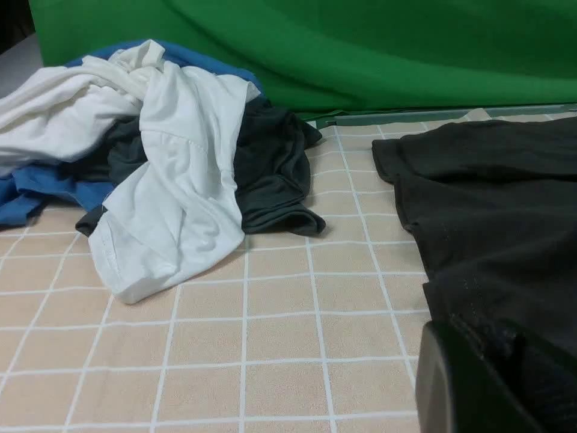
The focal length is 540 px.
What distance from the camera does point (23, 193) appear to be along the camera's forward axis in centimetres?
50.2

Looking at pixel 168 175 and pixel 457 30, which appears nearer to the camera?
pixel 168 175

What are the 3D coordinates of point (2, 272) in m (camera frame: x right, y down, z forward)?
(-0.229, 0.045, 0.424)

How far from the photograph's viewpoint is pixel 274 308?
0.374 metres

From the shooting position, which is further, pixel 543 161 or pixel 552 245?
pixel 543 161

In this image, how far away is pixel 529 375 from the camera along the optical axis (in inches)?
3.81

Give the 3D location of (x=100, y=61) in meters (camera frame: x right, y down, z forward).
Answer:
(-0.173, -0.144, 0.496)

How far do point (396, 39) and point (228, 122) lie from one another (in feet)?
0.766

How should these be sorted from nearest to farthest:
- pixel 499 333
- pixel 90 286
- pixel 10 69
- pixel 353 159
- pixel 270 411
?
pixel 499 333, pixel 270 411, pixel 90 286, pixel 353 159, pixel 10 69

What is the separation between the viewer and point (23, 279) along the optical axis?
0.415 metres

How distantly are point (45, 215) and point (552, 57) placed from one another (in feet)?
1.821

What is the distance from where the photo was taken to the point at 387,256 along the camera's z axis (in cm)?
41.6

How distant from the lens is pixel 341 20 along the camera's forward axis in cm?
59.7

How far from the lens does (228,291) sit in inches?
15.39

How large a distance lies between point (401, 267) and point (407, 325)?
0.060 m

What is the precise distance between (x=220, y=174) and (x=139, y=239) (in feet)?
0.315

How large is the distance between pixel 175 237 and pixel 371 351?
0.574 ft

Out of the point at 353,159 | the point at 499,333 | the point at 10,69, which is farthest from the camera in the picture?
the point at 10,69

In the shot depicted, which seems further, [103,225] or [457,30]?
[457,30]

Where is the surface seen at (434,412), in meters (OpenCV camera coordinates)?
(0.027, 0.037, 0.103)

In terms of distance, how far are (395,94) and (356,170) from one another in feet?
0.471

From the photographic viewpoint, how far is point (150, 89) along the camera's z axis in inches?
19.10

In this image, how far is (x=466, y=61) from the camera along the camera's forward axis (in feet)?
2.033
